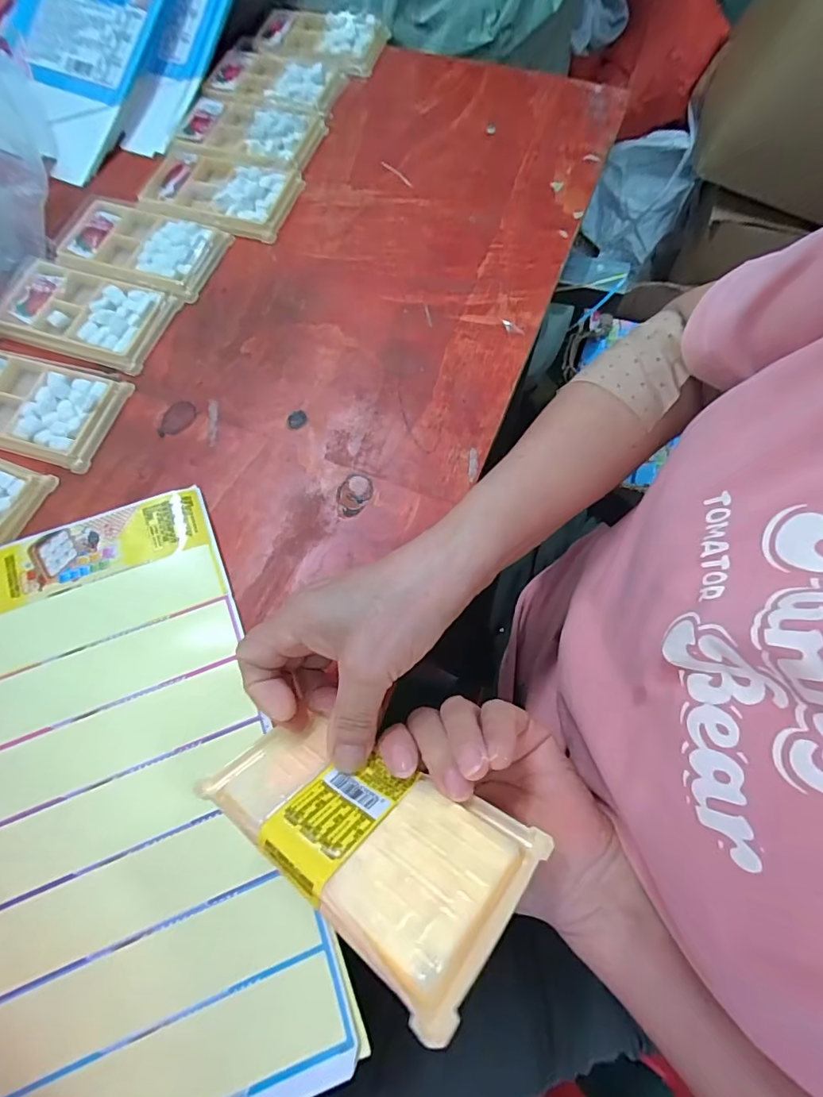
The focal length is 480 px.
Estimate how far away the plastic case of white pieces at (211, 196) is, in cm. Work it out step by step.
Opposite edges: (152, 177), (291, 209)
Physical size ≈ 12.8 cm
Size in pixels = √((291 − 152)² + (209 − 177)²) = 143 px
Distance = focal length × physical size / size in pixels = 480 × 12.8 / 143 = 43.0 cm
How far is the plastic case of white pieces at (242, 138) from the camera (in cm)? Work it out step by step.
Opposite edges: (186, 119), (319, 145)
Physical size ≈ 12.7 cm
Size in pixels = √((319 − 186)² + (145 − 119)²) = 136 px
Distance = focal length × physical size / size in pixels = 480 × 12.7 / 136 = 44.8 cm
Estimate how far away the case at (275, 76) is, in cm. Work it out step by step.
Opposite edges: (215, 67), (341, 92)
Physical size ≈ 12.7 cm
Size in pixels = √((341 − 215)² + (92 − 67)²) = 128 px
Distance = focal length × physical size / size in pixels = 480 × 12.7 / 128 = 47.6 cm
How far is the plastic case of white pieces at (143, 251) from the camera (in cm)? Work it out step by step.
Opposite edges: (72, 222), (215, 269)
Physical size ≈ 12.8 cm
Size in pixels = √((215 − 72)² + (269 − 222)²) = 151 px
Distance = focal length × physical size / size in pixels = 480 × 12.8 / 151 = 40.7 cm
